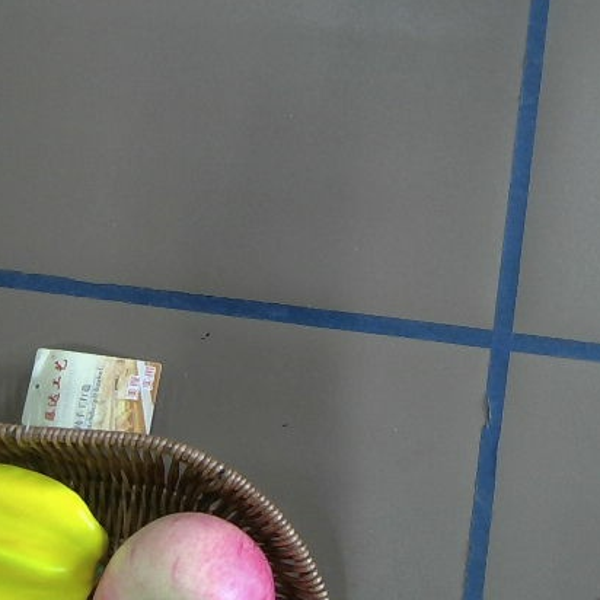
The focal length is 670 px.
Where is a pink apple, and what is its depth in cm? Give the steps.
Position in the image: (187, 555)
Edges: (112, 556), (264, 556)
Size in pixels = 264 - 112 = 152 px
Actual size ≈ 6.8 cm
Distance from the camera = focal length · actual size / size in pixels = 670 · 6.8 / 152 = 30.0 cm
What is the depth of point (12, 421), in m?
0.38
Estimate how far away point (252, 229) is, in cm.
37.5
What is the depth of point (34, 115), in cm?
38.8
